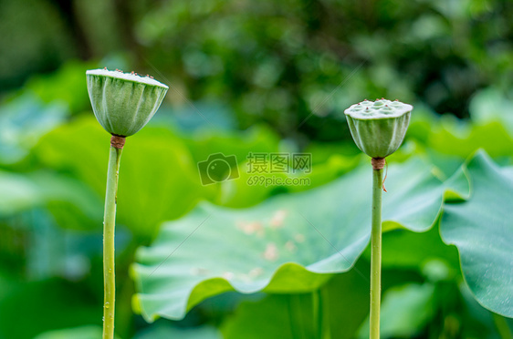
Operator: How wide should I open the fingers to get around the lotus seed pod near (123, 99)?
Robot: 78mm
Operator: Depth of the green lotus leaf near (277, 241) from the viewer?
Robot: 1161mm
